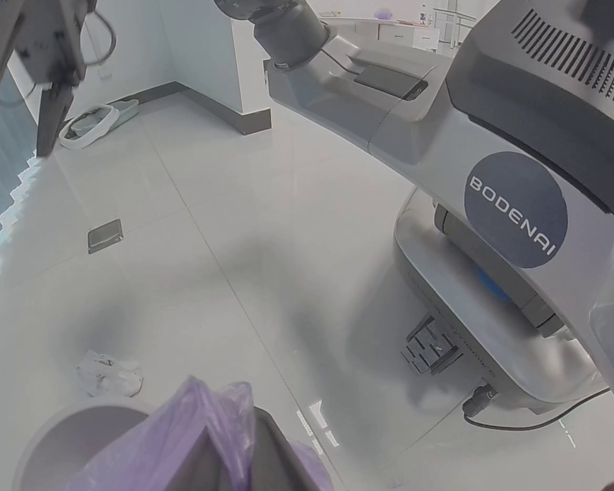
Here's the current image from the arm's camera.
**Question:** ok so the spot at pixel (78, 283) and the spot at pixel (400, 451), which one is further away from the camera in this shot
**Answer:** the spot at pixel (78, 283)

**Question:** depth of the spot at pixel (227, 218)
**Answer:** 74.2 centimetres

**Question:** If I'm looking through this camera, how far away is the spot at pixel (472, 345)?
**Answer:** 32.2 centimetres

**Question:** From the camera, how far is the spot at pixel (293, 203)?
**Answer:** 79.7 centimetres

**Question:** What's the 3D distance the spot at pixel (78, 283) to the spot at pixel (227, 218)?
**Answer:** 45.9 centimetres

